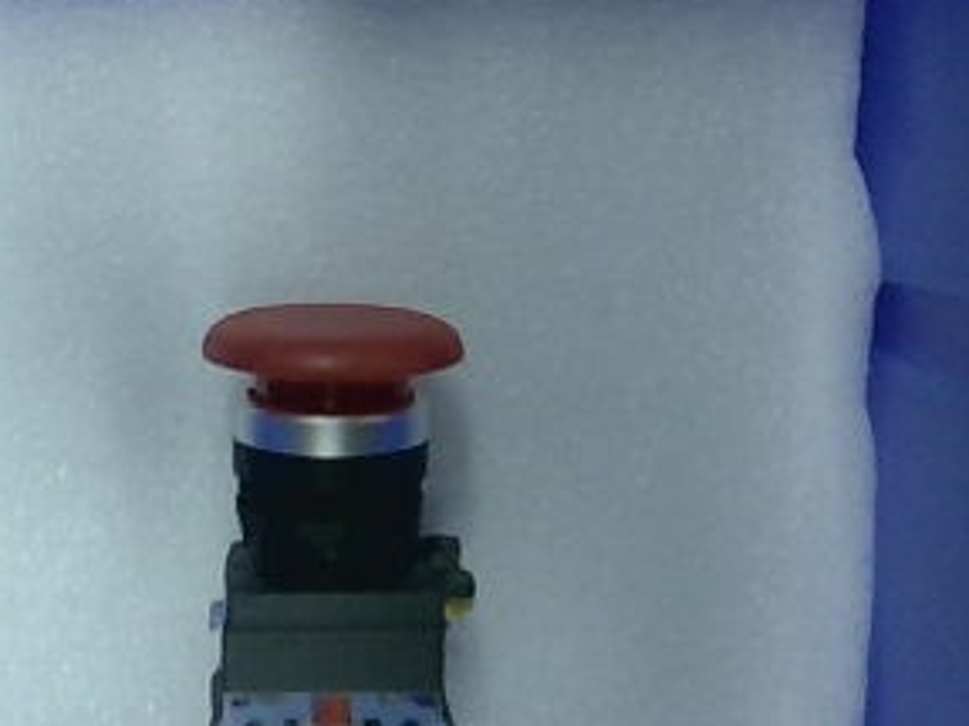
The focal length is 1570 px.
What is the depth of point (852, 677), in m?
0.256
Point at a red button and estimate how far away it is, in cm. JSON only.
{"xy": [319, 356], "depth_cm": 21.9}
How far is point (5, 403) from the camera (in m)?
0.254
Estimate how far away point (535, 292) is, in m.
0.250
